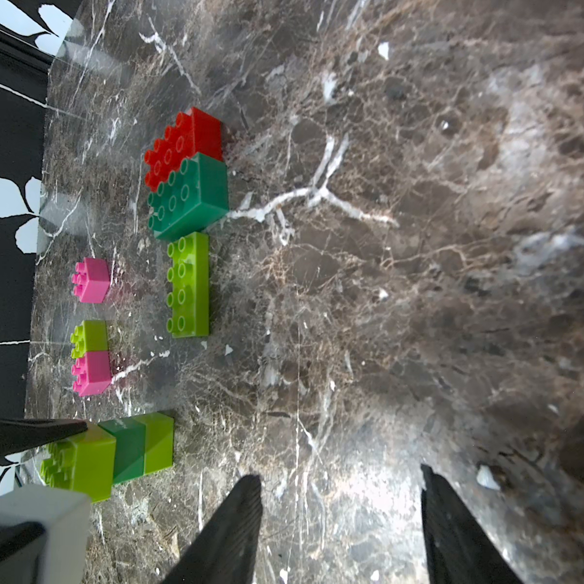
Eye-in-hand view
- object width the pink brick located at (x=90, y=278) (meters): 0.037
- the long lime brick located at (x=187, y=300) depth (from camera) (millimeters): 210
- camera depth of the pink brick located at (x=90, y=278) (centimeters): 32.8
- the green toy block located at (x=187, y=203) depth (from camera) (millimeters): 202
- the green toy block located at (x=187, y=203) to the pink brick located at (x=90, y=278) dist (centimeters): 20.4
